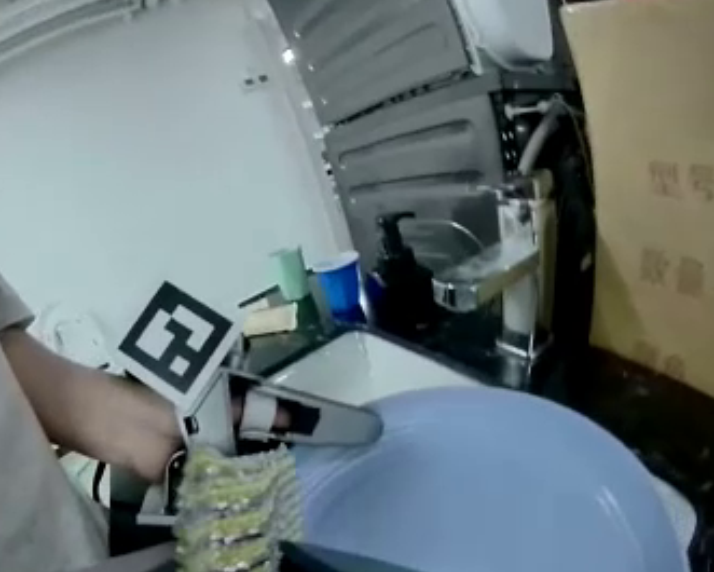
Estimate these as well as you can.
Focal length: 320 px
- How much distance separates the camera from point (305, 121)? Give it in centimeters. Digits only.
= 249
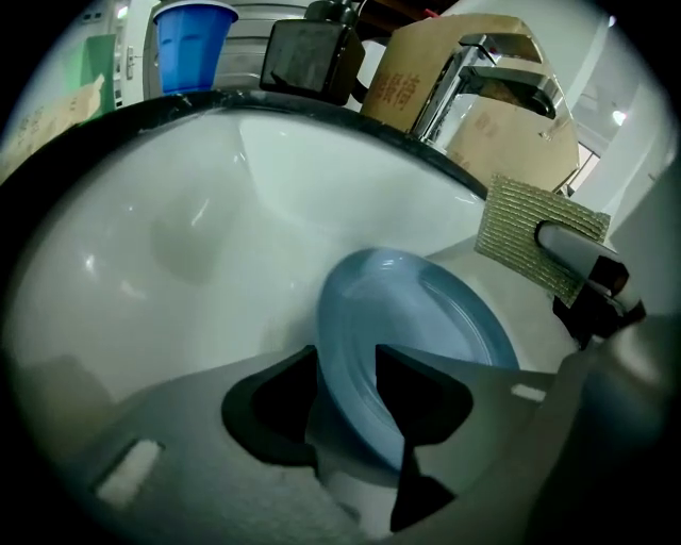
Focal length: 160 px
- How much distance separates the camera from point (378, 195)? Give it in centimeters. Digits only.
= 17
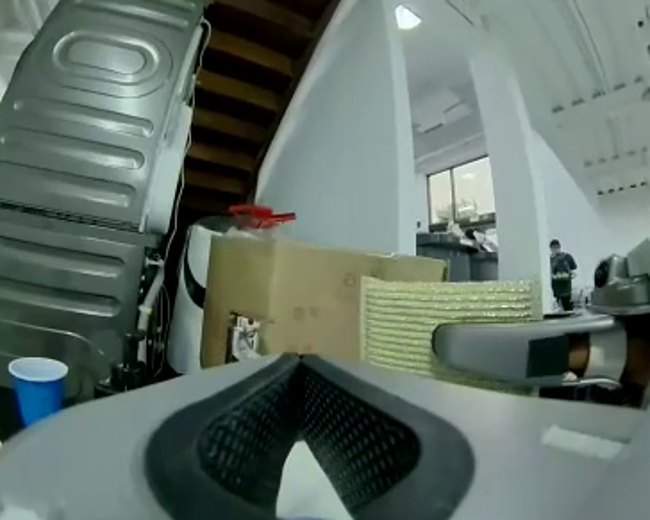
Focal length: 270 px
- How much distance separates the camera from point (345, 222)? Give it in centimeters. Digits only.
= 122
